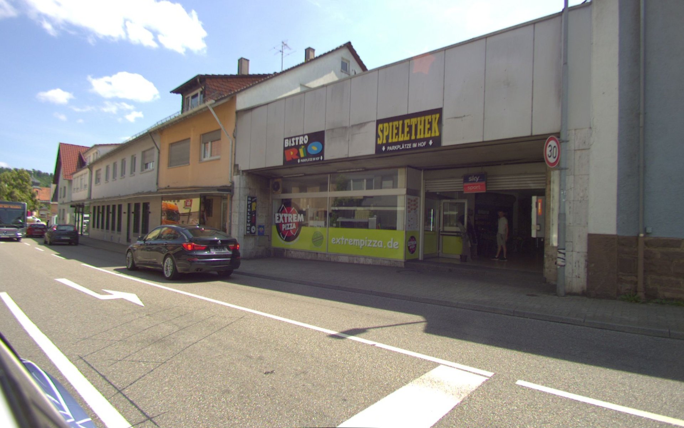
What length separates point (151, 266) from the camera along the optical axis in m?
10.6

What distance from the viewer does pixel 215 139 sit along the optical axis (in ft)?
53.7

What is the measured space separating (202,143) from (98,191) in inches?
813

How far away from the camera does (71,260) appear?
49.9 feet

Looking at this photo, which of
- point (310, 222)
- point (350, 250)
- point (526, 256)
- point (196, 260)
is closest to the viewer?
point (196, 260)

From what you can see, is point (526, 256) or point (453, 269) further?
point (526, 256)

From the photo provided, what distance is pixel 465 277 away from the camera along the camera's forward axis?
9367 millimetres

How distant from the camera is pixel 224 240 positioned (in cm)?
928

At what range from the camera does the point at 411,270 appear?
10.9 m

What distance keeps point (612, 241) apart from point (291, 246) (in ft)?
34.9

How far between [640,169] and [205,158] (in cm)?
1622

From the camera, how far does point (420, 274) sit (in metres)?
10.2

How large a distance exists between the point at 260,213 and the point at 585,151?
11798 millimetres

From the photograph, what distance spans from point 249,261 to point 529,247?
14339 millimetres

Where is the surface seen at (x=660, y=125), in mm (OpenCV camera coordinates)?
(5871, -1549, 6451)

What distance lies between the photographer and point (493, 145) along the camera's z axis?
8.72m

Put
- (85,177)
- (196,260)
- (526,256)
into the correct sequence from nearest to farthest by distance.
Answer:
(196,260) → (526,256) → (85,177)

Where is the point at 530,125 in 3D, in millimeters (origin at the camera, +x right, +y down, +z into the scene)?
(4268, -1860, 7809)

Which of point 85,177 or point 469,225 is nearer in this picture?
point 469,225

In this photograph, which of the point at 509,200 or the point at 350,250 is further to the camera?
the point at 509,200

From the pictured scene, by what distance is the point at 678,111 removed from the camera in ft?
20.7

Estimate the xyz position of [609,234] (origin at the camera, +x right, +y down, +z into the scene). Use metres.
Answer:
(5.24, 0.41, 6.82)

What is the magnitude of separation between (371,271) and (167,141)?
14.7 metres
